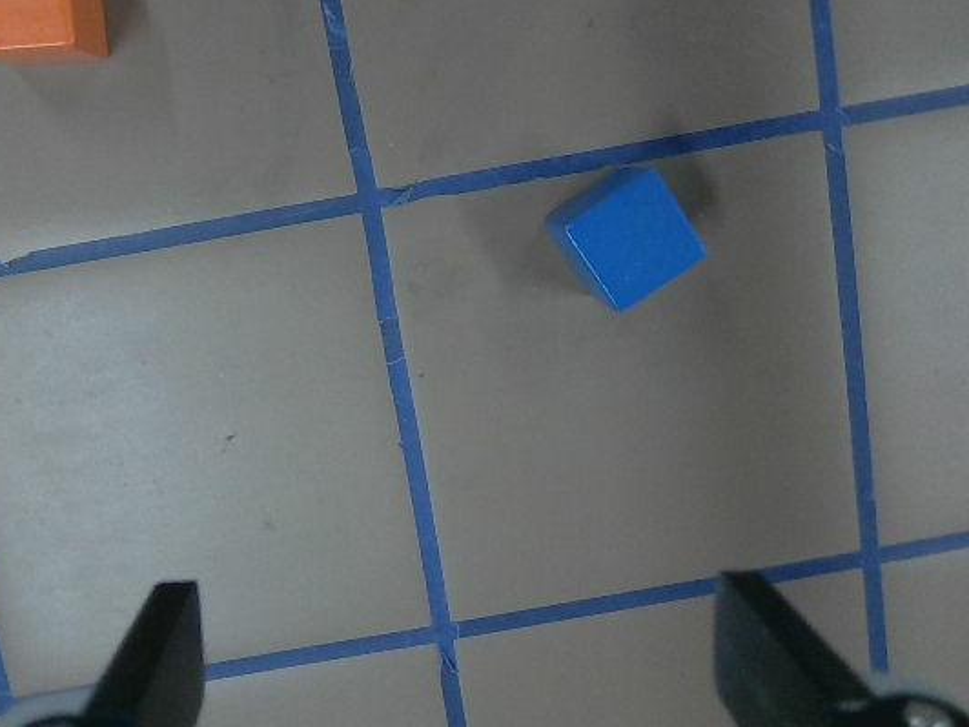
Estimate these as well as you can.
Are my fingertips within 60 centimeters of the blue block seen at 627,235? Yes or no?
Yes.
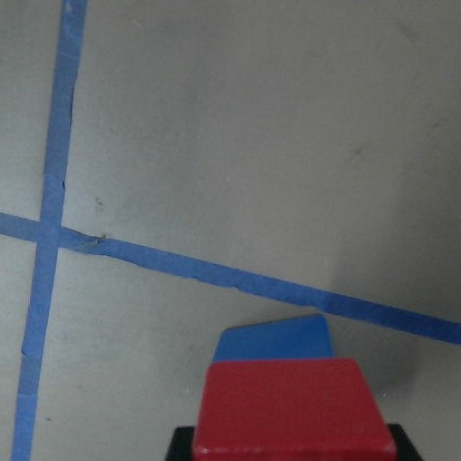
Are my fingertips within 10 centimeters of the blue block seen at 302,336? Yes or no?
Yes.
